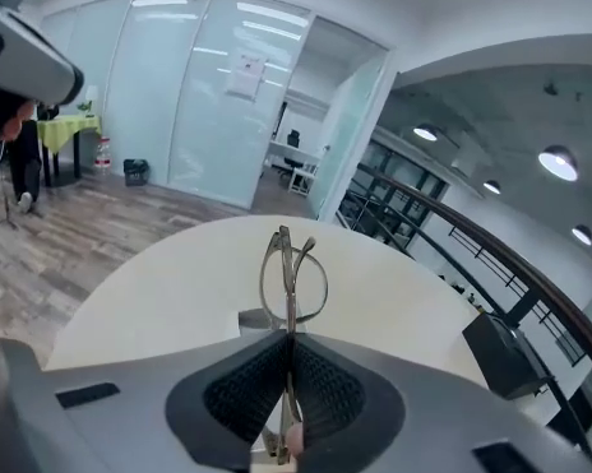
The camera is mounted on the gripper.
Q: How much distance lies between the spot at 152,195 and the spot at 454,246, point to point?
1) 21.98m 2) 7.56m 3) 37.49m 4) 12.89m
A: 2) 7.56m
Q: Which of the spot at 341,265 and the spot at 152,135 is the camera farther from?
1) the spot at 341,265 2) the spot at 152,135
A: 2) the spot at 152,135
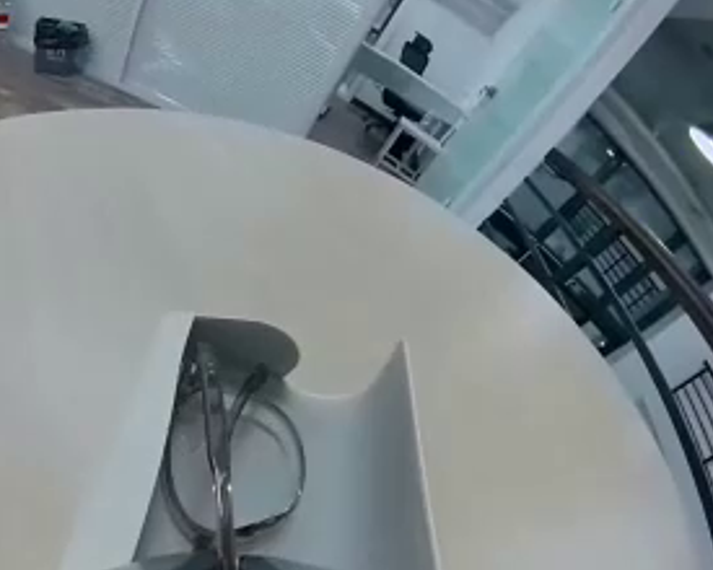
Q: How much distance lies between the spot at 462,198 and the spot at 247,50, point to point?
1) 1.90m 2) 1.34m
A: 2) 1.34m
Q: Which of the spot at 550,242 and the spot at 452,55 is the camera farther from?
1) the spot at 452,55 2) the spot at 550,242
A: 2) the spot at 550,242
